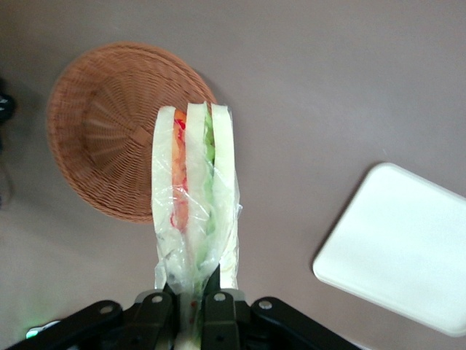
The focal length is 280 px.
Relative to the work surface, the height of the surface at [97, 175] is 2 cm.
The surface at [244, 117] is 0 cm above the work surface.
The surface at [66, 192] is 0 cm above the work surface.
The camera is 51 cm above the work surface.
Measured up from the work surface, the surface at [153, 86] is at 2 cm.
